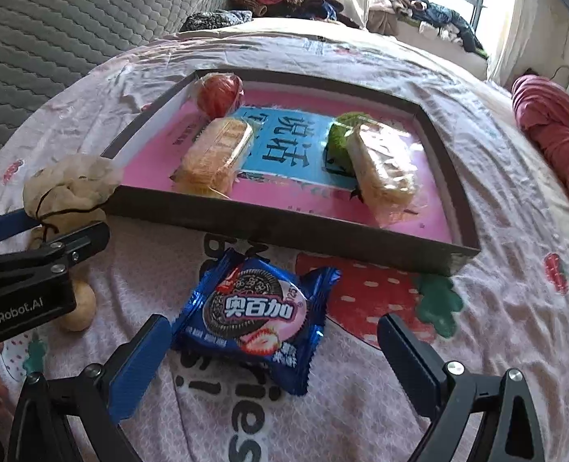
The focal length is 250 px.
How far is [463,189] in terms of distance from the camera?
0.166 m

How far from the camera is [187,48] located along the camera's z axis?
436mm

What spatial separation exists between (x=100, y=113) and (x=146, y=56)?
0.299 meters

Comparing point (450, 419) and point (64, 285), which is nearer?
point (450, 419)

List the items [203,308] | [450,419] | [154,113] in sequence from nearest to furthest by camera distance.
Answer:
[450,419], [203,308], [154,113]

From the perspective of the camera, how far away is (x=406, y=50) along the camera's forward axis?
78.8 cm

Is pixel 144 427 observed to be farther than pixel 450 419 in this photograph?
Yes

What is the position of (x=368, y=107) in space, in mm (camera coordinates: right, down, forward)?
(108, -159, 280)

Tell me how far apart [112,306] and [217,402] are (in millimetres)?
86

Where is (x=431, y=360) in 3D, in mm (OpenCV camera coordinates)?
(53, 45, 68)

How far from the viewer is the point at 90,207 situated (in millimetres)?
121

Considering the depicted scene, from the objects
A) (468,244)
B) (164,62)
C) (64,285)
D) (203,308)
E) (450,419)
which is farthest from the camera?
(164,62)

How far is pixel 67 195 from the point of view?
0.363 feet

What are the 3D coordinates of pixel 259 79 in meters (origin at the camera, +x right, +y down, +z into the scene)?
(-0.030, -0.199, 0.282)

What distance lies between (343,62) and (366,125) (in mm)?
318

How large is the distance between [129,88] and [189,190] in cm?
33.1

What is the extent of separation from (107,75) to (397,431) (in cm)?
69.0

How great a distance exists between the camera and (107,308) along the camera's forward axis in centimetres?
12.1

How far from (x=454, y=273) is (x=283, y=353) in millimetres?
138

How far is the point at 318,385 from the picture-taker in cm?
10.7

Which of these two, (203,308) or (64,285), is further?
(203,308)

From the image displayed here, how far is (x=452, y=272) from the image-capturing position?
151mm

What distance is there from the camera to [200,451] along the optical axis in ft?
0.261
